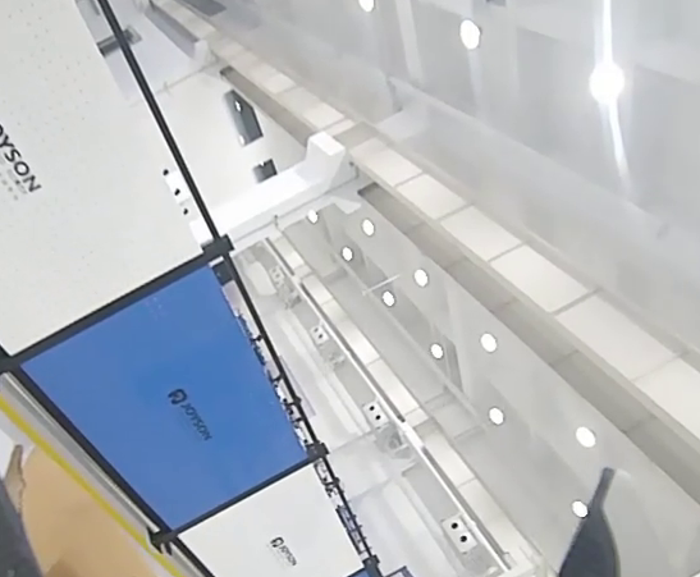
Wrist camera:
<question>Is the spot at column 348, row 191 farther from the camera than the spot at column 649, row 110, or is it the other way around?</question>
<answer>spot at column 348, row 191</answer>
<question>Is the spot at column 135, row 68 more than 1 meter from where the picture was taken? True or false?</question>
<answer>True</answer>
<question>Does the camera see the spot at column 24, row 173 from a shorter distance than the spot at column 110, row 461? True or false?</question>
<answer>True</answer>
